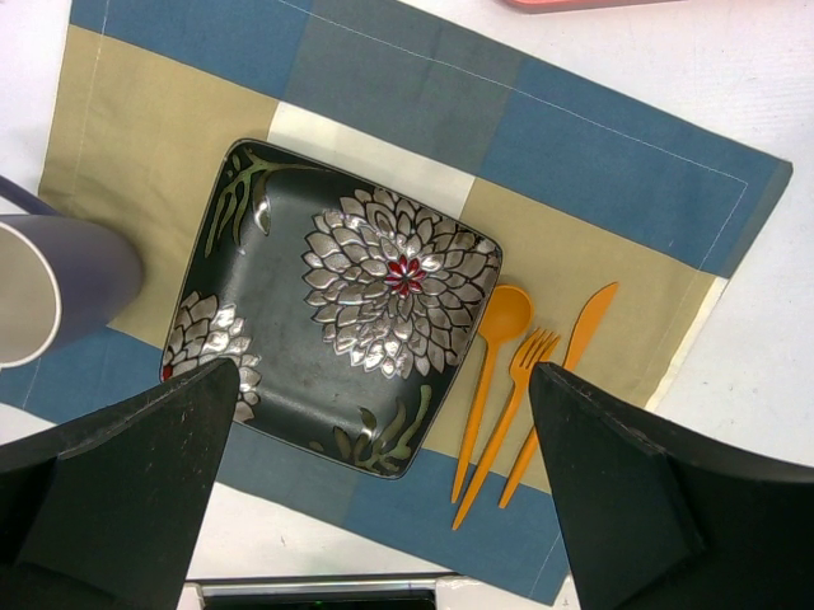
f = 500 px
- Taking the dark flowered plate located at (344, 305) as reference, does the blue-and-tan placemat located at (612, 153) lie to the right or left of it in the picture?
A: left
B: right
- B
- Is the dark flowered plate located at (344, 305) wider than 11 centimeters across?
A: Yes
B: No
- A
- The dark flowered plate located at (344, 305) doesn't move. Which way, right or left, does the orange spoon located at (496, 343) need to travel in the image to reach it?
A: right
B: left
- B
